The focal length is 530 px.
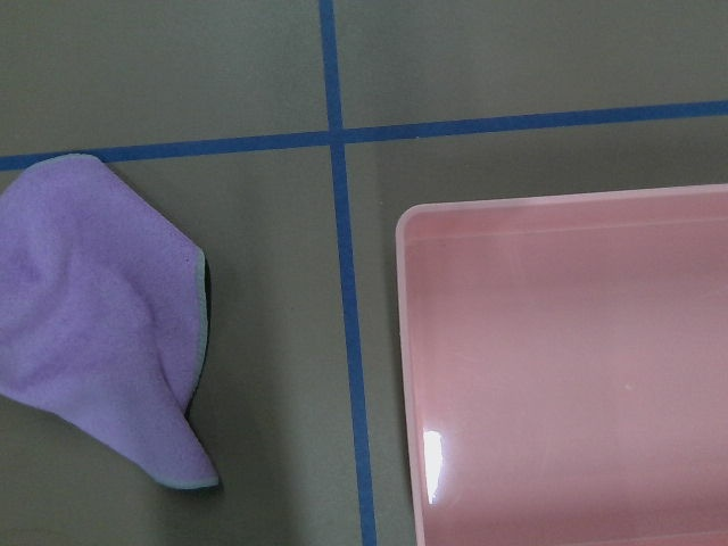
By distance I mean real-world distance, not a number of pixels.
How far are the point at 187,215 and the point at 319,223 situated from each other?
93 mm

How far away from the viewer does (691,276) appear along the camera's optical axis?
37.0 cm

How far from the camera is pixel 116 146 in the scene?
370 millimetres

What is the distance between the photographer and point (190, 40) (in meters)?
0.37

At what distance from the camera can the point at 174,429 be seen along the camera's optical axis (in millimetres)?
340

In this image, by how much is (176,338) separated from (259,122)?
0.16 meters

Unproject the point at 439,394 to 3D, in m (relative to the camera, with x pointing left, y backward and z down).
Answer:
(-0.052, -0.366, 0.086)

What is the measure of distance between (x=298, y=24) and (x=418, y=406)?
0.28 meters

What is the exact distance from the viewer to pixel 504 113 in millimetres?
374

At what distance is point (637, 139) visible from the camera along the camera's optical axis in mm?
376

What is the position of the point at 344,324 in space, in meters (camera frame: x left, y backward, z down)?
(0.015, -0.369, 0.038)

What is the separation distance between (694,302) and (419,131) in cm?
22.8

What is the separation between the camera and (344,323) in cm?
36.9

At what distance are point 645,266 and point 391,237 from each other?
179 millimetres

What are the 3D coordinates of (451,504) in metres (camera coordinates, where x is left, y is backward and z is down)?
(-0.059, -0.364, 0.162)

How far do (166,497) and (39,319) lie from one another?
0.486ft

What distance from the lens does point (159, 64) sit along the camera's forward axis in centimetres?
37.1

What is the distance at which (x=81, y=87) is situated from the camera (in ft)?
1.21
